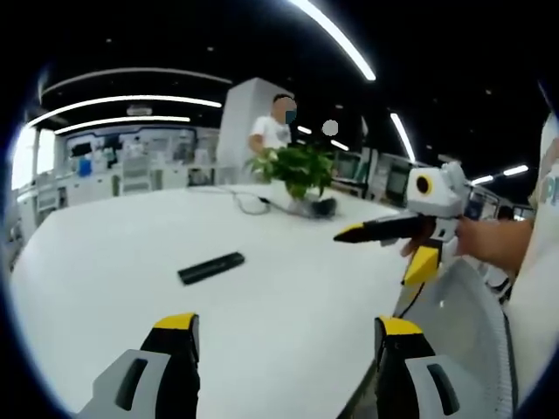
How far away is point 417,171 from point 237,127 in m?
2.813

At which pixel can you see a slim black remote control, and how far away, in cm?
(210,268), 33.4 cm

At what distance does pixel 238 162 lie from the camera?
2485 mm

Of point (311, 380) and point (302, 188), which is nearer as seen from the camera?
point (311, 380)

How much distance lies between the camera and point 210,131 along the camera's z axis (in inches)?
139.63

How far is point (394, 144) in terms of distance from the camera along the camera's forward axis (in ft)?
10.812

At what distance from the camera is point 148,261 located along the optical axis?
319mm

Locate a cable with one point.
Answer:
(253,203)

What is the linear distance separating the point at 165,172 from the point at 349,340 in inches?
112.54

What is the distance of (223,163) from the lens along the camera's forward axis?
2714 mm

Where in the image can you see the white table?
(105, 244)

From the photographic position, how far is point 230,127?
8.356ft

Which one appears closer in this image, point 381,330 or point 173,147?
point 381,330

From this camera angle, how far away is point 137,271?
0.913ft

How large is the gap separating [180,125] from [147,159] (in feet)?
6.651

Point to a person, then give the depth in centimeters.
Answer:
(271, 131), 149.8 centimeters

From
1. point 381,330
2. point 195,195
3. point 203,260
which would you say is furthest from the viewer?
point 195,195

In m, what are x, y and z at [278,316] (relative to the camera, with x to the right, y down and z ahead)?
(-0.016, 0.146, 0.270)

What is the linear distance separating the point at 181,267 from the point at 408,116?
430.1cm

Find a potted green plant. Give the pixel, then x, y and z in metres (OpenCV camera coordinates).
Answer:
(298, 170), at (0.039, -0.213, 0.711)

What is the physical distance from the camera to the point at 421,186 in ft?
0.659

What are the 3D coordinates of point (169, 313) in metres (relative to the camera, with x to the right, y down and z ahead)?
(-0.184, 0.139, 0.221)
